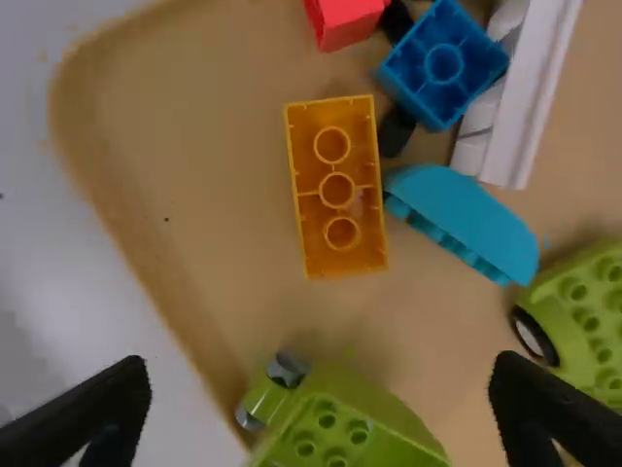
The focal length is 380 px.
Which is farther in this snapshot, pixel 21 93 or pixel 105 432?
pixel 21 93

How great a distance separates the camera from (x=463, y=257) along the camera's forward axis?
5.91 inches

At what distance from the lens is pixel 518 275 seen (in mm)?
144

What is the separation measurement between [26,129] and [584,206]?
249 mm

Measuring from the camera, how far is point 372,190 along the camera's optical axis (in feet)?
0.482

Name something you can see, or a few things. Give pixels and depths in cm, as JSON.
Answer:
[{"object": "yellow brick", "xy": [360, 191], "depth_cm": 14.8}]

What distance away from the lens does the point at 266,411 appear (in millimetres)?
162

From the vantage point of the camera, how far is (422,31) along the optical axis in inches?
5.28

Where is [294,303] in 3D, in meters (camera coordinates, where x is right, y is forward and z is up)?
(-0.011, 0.178, -0.031)

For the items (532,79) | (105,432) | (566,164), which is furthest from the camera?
(566,164)

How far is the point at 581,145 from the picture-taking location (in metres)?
0.170

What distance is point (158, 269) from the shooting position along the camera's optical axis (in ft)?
0.563

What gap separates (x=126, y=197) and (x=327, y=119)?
94 mm

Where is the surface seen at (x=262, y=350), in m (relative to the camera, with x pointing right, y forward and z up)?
(-0.027, 0.182, -0.054)

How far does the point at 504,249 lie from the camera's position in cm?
14.2

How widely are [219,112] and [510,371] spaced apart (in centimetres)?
14.2

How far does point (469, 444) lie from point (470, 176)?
0.472 ft

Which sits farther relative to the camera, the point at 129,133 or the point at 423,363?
the point at 423,363
